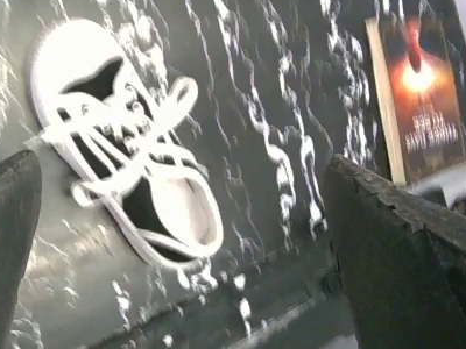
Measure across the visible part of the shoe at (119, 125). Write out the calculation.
Actual size ~ 21.8 cm
Endpoints: (101, 26), (145, 259)
Size in the image = sqrt((145 - 101)**2 + (259 - 26)**2) = 237 px
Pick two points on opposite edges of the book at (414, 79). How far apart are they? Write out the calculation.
Actual size ~ 20.9 cm
Endpoints: (404, 20), (431, 174)
Size in the image = sqrt((431 - 404)**2 + (174 - 20)**2) = 156 px
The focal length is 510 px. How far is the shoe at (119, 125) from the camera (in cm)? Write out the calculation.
Depth = focal length * actual size / size in the image = 510 * 21.8 / 237 = 46.9 cm
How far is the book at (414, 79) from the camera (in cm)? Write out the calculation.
Depth = focal length * actual size / size in the image = 510 * 20.9 / 156 = 68.3 cm
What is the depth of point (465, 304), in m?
0.073
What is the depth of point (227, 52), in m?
0.554
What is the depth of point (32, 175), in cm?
14.0
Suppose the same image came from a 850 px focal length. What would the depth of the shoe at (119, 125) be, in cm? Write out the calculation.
Depth = focal length * actual size / size in the image = 850 * 21.8 / 237 = 78.2 cm
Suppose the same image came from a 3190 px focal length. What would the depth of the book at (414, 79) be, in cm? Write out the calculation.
Depth = focal length * actual size / size in the image = 3190 * 20.9 / 156 = 427.4 cm
